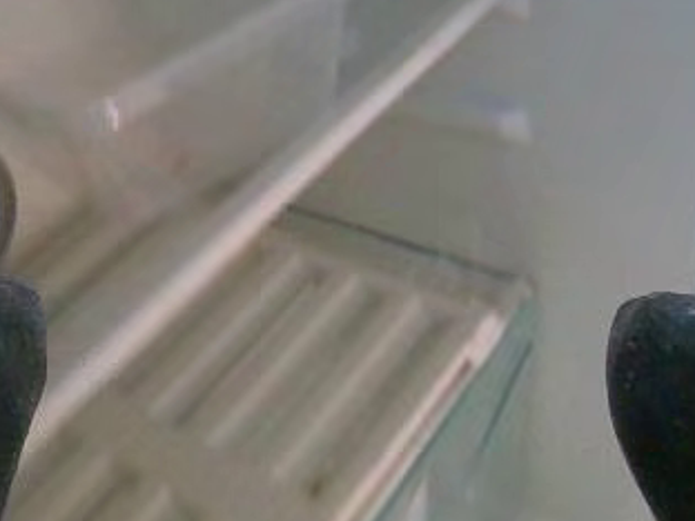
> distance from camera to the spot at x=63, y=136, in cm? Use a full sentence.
Relative to the camera, the spot at x=63, y=136 sits at a depth of 23.9 cm.
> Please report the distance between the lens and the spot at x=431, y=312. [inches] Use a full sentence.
From the lens, the spot at x=431, y=312 is about 18.1 in away.
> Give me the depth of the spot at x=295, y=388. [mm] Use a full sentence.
The spot at x=295, y=388 is at a depth of 431 mm.
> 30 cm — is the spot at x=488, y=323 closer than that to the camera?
No.
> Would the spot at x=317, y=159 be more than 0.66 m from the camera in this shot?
No.
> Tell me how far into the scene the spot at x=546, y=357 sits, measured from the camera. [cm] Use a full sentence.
The camera sees the spot at x=546, y=357 at a depth of 52.6 cm.
